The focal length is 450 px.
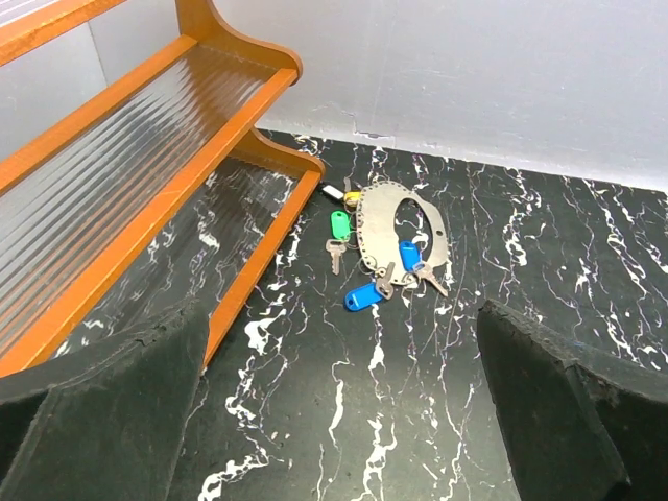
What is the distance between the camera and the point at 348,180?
63.3cm

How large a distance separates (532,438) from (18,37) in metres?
0.288

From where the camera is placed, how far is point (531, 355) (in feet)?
0.343

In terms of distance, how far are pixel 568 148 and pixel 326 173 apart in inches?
15.04

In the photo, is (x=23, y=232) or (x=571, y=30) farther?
(x=571, y=30)

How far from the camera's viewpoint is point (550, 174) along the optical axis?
0.695 m

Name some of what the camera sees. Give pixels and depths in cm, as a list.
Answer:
- keys (363, 297): 50.0 cm

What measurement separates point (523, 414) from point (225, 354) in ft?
1.229

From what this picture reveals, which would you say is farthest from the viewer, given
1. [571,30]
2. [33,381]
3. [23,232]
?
[571,30]

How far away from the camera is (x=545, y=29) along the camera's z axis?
0.568 metres

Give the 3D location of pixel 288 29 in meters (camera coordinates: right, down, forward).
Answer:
(-0.060, -0.294, 0.603)

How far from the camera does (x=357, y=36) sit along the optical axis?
1.966 ft

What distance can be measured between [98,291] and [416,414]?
0.970 ft

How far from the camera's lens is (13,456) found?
0.211 feet

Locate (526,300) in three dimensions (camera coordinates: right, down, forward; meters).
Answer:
(0.231, 0.059, 0.530)

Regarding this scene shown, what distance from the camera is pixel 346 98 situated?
666 mm

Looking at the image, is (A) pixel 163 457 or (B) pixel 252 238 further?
(B) pixel 252 238

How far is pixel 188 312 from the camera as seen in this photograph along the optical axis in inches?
5.23
